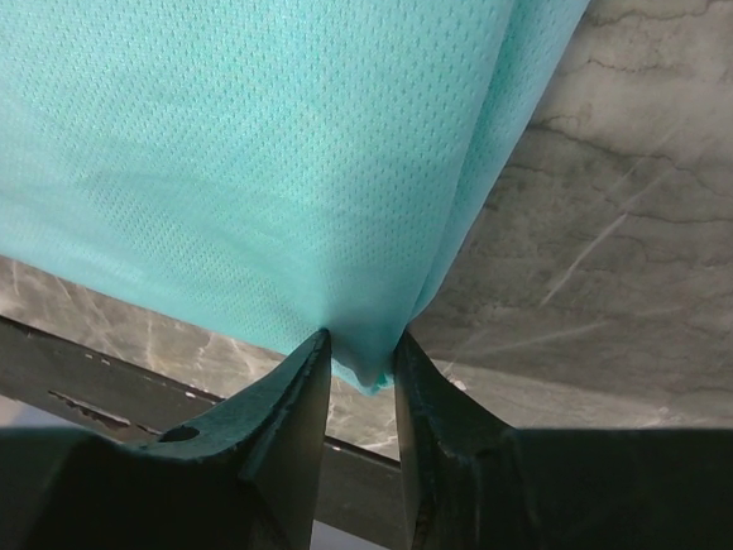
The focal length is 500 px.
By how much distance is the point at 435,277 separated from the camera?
120 mm

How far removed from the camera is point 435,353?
14.8 centimetres

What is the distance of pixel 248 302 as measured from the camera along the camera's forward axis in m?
0.15

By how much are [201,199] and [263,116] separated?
0.112 feet

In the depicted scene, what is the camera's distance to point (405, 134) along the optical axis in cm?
9.1

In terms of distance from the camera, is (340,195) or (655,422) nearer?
(340,195)

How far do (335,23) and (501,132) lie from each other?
34mm

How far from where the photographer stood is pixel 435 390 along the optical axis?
97mm

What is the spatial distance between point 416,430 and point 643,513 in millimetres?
52

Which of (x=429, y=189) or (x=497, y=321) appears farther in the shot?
(x=497, y=321)

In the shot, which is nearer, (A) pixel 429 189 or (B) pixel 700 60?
(B) pixel 700 60

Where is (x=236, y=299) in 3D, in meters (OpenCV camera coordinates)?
(-0.040, 0.007, 0.155)

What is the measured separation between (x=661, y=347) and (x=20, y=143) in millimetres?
172

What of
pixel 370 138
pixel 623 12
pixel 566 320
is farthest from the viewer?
pixel 566 320

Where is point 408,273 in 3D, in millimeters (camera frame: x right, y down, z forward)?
(10, 0, 116)

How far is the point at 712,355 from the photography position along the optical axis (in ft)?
0.36

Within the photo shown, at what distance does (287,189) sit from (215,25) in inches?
1.35

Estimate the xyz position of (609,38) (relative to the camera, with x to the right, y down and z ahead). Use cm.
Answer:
(3.7, -3.6, 7.5)

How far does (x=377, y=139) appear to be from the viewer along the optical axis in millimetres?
94

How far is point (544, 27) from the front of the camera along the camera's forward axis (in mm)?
74

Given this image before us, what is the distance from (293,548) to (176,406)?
0.19 meters

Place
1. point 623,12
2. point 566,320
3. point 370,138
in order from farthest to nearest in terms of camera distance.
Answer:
1. point 566,320
2. point 370,138
3. point 623,12

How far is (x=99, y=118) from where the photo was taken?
118mm
